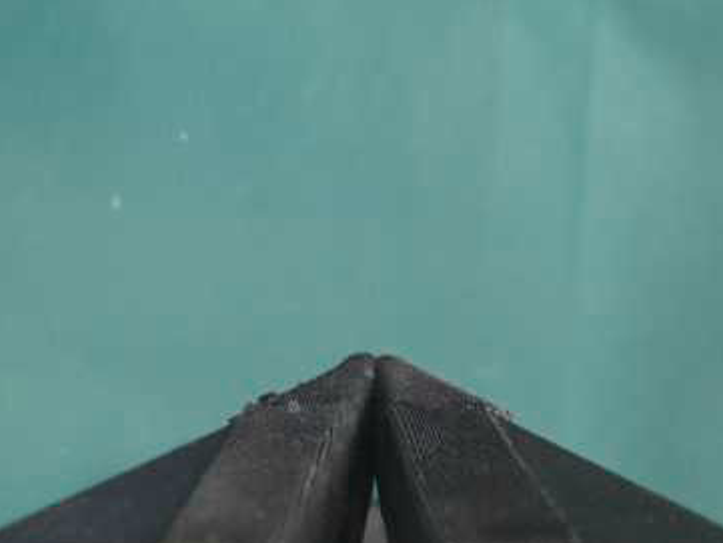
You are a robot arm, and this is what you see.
viewer distance to pixel column 239, row 173: 0.42m.
d(pixel column 477, row 101, pixel column 425, row 219): 0.04m.
sensor-to-pixel column 425, row 219 distance: 0.43m.
depth reading for pixel column 247, row 279: 0.43m.
pixel column 239, row 173 to pixel column 77, row 433 dist: 0.10m.
pixel column 97, row 175 depth from viewpoint: 0.42m.
pixel column 247, row 279 to pixel column 529, row 11 dist: 0.13m.
pixel column 529, row 11 range from camera: 0.43m.
